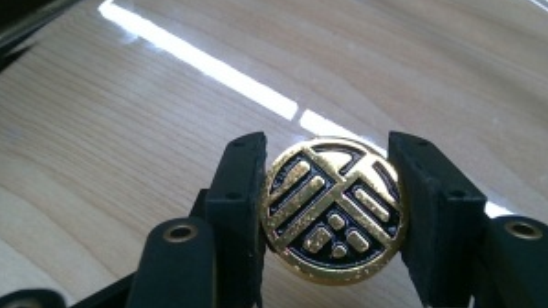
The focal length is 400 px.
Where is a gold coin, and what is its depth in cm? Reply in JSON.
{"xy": [334, 217], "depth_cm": 8.9}
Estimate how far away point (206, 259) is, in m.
0.062
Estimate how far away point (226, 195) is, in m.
0.075
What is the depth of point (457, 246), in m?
0.074
